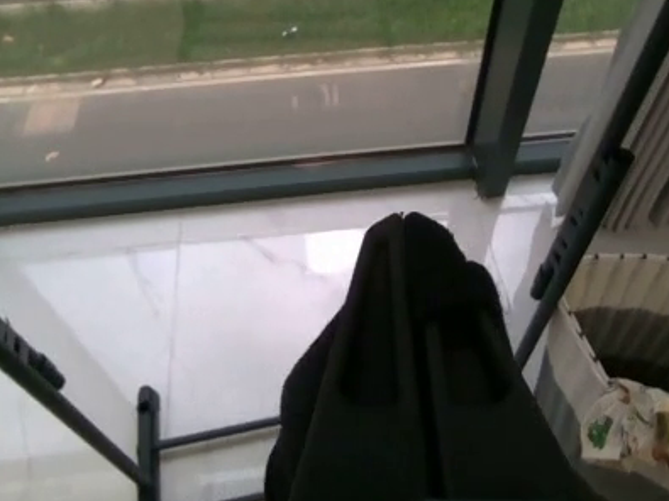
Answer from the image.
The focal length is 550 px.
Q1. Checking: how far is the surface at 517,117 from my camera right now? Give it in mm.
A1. About 1257 mm.

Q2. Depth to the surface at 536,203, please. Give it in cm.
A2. About 140.3 cm.

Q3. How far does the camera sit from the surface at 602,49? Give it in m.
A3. About 1.262 m.

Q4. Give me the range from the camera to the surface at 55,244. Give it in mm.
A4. About 1305 mm.

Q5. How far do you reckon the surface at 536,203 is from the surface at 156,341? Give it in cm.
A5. About 97.2 cm.

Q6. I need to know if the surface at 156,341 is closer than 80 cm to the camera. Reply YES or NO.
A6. NO.

